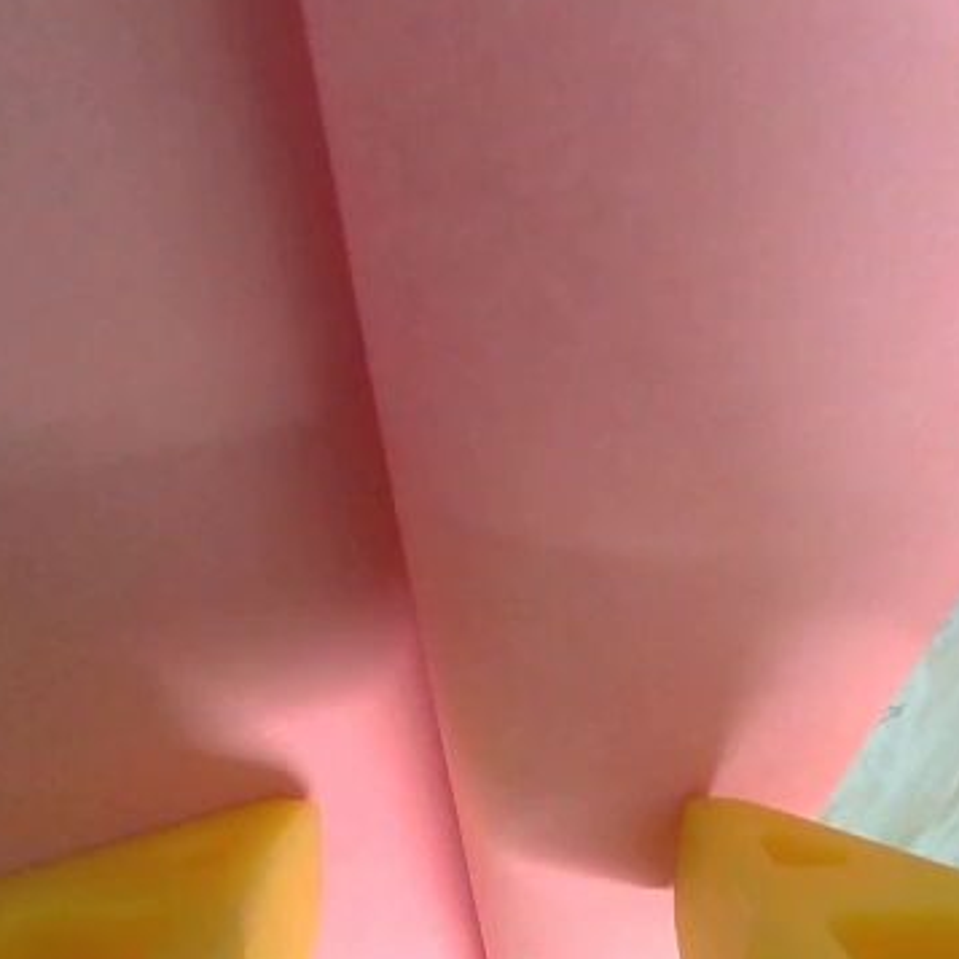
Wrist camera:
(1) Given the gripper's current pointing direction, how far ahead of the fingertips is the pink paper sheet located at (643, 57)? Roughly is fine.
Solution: 1 cm
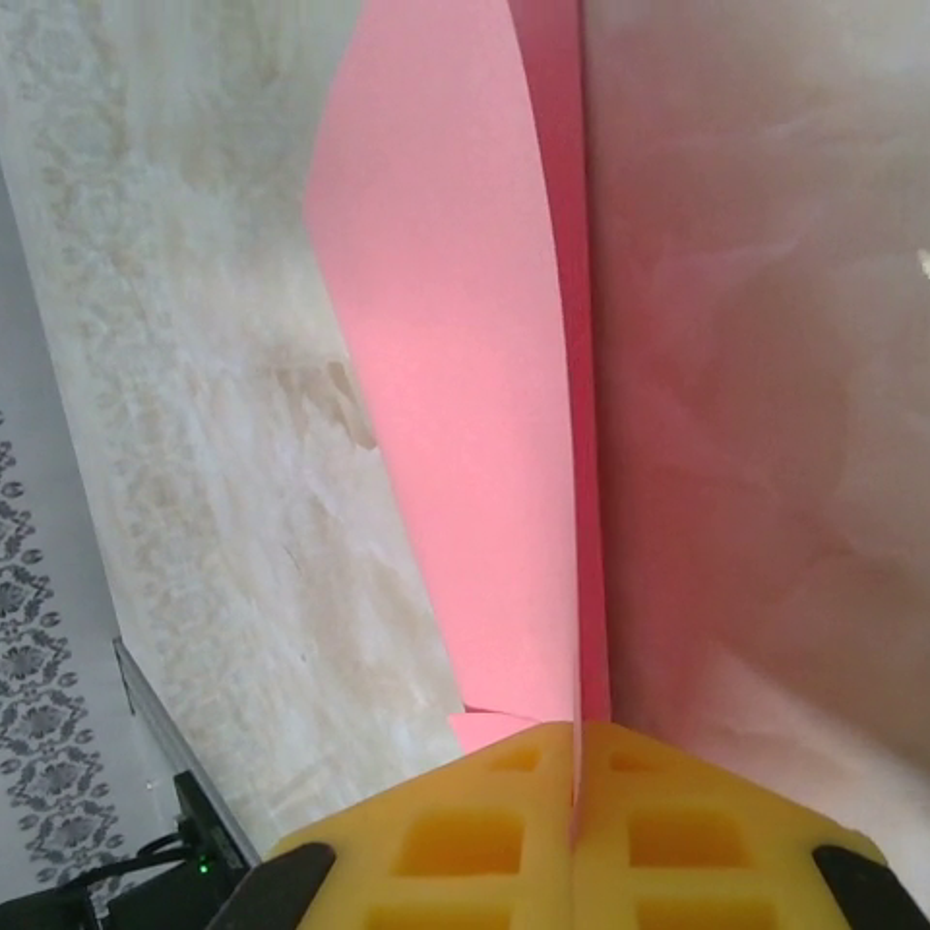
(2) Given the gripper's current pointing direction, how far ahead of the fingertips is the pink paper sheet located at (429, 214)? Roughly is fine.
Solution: 8 cm
